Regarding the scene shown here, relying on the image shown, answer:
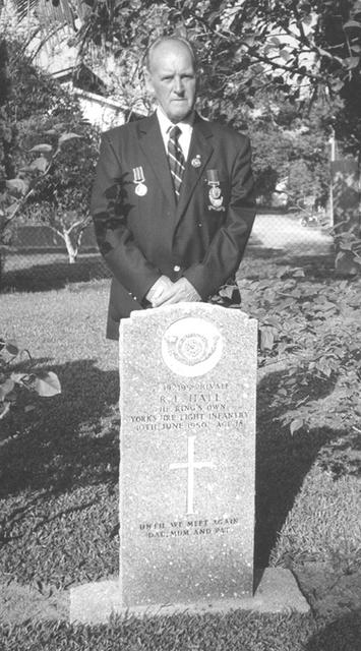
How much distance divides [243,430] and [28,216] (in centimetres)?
1373

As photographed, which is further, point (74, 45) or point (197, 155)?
point (74, 45)

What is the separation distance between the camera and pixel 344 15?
757 cm

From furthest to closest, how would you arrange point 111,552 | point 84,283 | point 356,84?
point 84,283 → point 356,84 → point 111,552

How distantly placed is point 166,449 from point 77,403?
10.5ft

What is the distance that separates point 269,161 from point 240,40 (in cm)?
4497

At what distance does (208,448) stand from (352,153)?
41.8 feet

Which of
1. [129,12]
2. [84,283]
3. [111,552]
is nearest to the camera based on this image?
[111,552]

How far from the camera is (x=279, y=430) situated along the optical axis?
5641 millimetres

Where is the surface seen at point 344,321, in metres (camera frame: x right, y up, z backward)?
(0.84, 0.02, -3.76)

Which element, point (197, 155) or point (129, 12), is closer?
point (197, 155)

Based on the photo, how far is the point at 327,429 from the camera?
5648 millimetres

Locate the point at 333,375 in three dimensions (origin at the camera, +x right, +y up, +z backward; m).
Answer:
(1.11, -0.37, -5.31)

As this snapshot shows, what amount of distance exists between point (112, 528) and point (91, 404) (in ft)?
7.41

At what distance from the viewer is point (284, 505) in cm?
432

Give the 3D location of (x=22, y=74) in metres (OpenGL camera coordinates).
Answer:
(-3.10, 4.93, -14.41)

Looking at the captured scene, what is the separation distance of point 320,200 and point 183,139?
3487cm

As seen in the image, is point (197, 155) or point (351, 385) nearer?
point (197, 155)

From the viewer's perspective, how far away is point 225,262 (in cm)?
327

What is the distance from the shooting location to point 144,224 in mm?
3395

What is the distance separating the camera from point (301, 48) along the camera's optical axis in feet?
26.4

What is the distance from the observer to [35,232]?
2723 centimetres

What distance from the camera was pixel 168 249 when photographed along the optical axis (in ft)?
11.1
